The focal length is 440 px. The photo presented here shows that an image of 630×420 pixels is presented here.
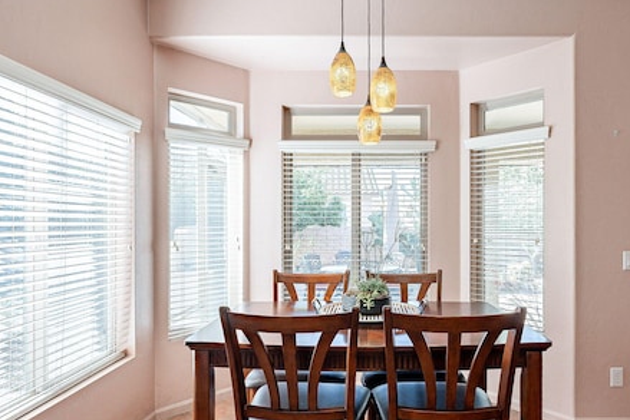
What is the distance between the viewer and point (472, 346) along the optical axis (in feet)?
5.76

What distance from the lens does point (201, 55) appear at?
3410mm

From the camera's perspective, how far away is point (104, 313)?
2.67 metres

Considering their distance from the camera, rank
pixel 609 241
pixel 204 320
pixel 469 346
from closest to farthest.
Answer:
1. pixel 469 346
2. pixel 609 241
3. pixel 204 320

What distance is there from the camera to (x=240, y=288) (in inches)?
140

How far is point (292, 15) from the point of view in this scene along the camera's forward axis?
3.07 metres

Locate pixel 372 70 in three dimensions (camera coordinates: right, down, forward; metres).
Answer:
(0.44, -1.05, 3.37)

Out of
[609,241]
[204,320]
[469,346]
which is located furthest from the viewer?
[204,320]

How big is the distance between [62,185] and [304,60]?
6.27 feet

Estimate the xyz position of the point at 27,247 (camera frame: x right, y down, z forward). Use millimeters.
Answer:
(-1227, 165, 2041)

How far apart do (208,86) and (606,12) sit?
2827 mm

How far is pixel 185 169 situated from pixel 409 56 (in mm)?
1826

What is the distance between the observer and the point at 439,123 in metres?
3.52

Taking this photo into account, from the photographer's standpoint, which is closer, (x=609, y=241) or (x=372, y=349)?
(x=372, y=349)

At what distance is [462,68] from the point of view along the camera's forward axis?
3.45m

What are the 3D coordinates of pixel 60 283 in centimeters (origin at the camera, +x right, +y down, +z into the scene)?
(-123, 36, 228)

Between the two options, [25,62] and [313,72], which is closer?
[25,62]

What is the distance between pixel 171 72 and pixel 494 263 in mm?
2759

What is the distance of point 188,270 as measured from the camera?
3.31 metres

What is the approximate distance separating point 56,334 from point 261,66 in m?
2.34

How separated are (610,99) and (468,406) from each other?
7.64 ft

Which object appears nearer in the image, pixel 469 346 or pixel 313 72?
pixel 469 346

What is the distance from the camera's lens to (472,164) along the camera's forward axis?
341 centimetres
